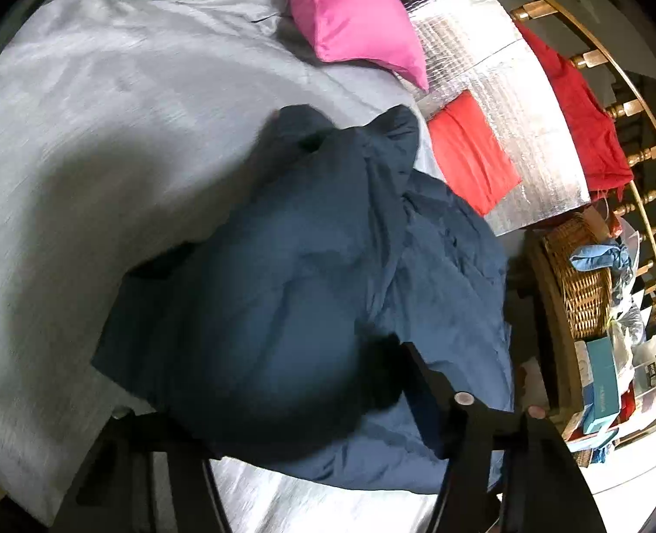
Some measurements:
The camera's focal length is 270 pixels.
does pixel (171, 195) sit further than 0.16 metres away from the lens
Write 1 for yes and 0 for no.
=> 0
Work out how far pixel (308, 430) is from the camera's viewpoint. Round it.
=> Approximately 7 centimetres.
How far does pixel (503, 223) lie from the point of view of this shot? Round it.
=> 94 centimetres from the camera.
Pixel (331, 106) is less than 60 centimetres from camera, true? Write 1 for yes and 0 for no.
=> 1
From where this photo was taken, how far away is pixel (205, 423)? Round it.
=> I'd estimate 6 centimetres.
